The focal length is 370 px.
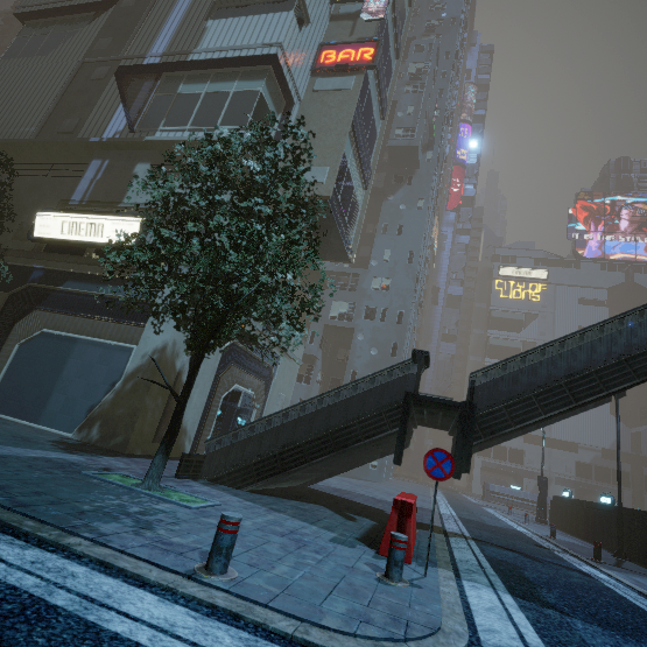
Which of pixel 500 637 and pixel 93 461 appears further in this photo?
pixel 93 461

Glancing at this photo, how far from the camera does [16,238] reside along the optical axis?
16552 mm

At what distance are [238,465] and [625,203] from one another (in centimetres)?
9707

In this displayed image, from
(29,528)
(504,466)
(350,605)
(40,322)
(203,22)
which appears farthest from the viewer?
(504,466)

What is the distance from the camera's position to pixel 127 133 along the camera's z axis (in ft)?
56.8

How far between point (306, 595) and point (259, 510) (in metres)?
4.07

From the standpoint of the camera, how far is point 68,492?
226 inches

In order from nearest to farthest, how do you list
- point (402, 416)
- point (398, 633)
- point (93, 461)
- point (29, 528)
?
point (398, 633) < point (29, 528) < point (402, 416) < point (93, 461)

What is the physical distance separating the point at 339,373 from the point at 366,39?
26213mm

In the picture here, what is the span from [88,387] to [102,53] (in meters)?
18.8

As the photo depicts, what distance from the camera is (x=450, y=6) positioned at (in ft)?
149

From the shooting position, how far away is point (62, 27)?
2421cm

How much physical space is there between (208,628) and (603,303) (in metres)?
86.9

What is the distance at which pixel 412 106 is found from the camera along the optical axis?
3707 cm

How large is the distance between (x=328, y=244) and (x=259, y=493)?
1430 cm

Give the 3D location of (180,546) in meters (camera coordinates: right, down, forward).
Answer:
(-1.68, 2.63, 4.50)

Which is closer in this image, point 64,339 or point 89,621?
point 89,621

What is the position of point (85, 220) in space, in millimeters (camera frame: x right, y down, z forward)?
(-8973, -3890, 14559)

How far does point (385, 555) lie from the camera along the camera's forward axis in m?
6.18

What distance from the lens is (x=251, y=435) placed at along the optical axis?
10.1 m

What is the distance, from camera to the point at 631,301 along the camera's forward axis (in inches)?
2906

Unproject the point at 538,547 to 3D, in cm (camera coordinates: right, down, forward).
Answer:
(724, 753, 1226)

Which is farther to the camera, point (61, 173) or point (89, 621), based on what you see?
point (61, 173)
